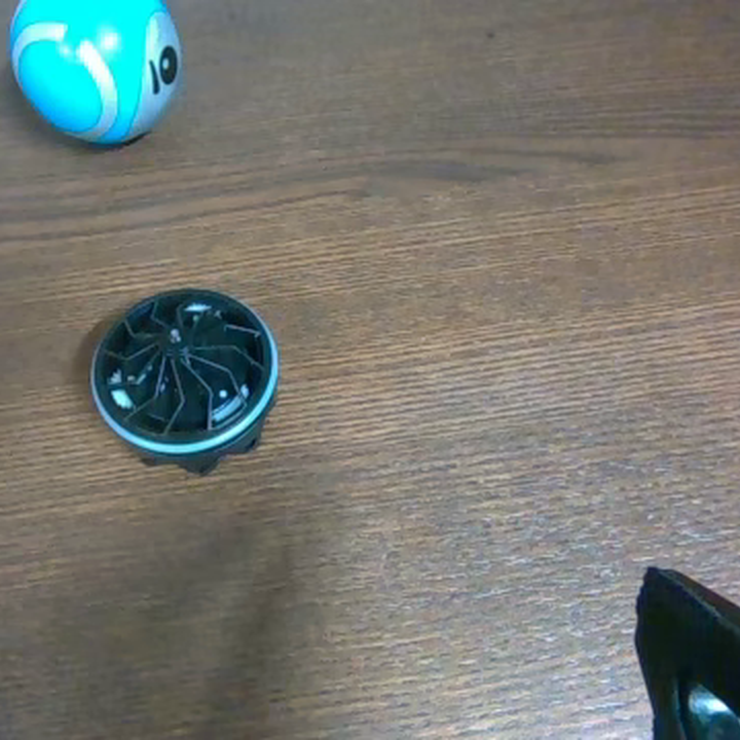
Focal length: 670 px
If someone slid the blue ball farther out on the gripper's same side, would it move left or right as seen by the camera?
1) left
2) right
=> 1) left
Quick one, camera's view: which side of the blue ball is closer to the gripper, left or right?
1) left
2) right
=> 2) right
